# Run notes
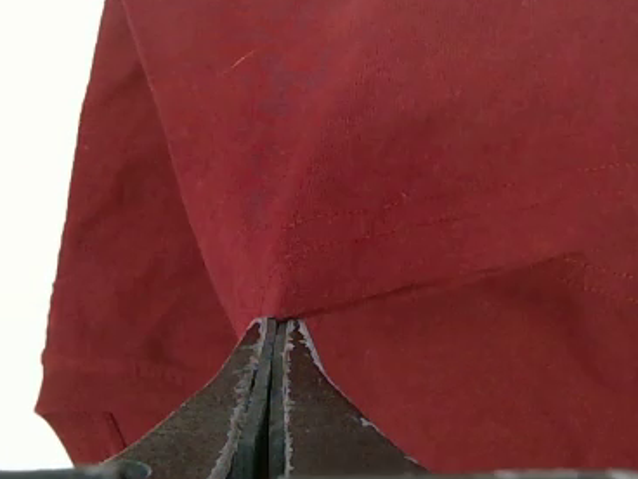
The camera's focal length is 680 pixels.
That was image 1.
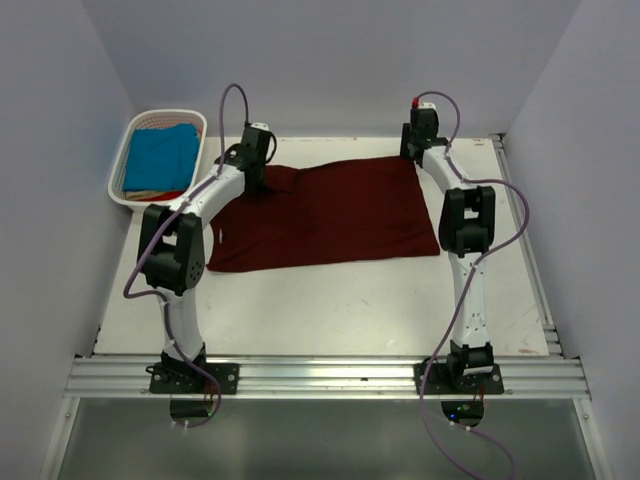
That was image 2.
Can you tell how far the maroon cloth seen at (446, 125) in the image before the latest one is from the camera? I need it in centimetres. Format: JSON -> {"estimate_cm": 20}
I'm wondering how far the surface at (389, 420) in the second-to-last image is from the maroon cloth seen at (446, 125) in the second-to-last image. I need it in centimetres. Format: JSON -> {"estimate_cm": 10}
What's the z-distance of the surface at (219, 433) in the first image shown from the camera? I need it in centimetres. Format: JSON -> {"estimate_cm": 9}
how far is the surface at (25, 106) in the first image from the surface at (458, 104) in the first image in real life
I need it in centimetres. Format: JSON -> {"estimate_cm": 18}
